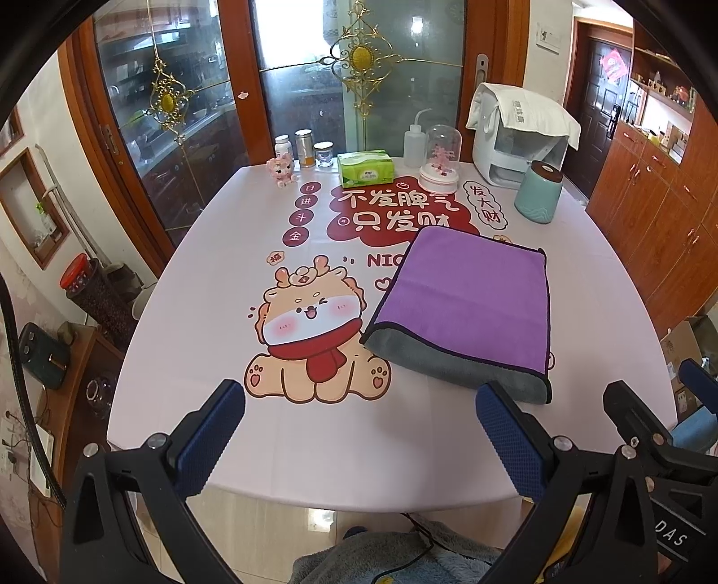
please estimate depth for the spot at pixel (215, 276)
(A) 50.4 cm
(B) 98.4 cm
A
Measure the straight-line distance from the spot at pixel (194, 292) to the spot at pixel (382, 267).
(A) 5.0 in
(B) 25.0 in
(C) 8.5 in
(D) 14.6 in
D
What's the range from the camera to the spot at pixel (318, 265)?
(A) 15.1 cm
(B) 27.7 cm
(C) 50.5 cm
C
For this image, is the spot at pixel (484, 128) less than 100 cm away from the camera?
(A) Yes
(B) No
A
